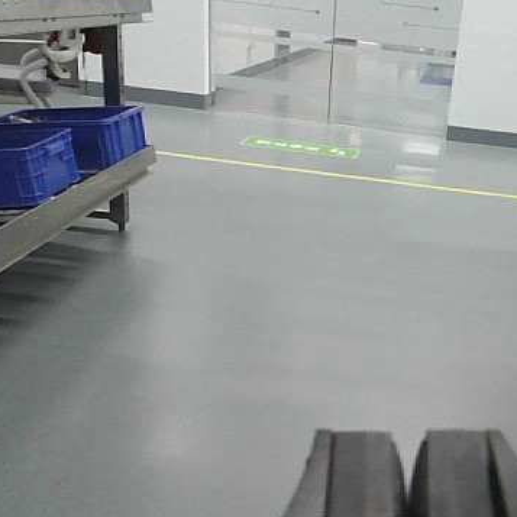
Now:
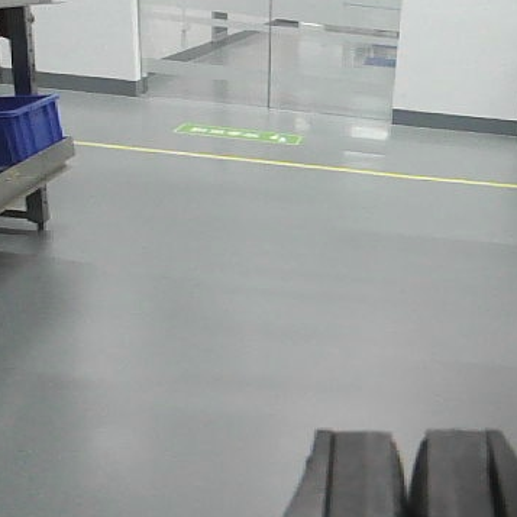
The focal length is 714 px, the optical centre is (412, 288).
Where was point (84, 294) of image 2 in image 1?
[160, 290]
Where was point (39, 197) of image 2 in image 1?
[122, 200]
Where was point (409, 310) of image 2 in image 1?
[460, 316]
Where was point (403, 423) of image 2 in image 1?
[454, 419]
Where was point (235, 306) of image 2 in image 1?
[297, 306]
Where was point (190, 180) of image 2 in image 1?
[254, 189]
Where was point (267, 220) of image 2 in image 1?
[326, 228]
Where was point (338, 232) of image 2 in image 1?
[393, 241]
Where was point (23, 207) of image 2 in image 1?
[107, 209]
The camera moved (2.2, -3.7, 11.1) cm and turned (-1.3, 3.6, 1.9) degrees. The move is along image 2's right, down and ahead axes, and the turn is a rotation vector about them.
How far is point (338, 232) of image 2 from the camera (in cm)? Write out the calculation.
Same point in image 1: (393, 241)
Lens distortion: small
With the camera's turn undone = (393, 241) rotated by (1.3, -3.6, -1.9) degrees = (346, 226)
Disparity in x = 346 − 338 = 8 px, too small to triangulate
Estimated depth ≈ 295.3 cm
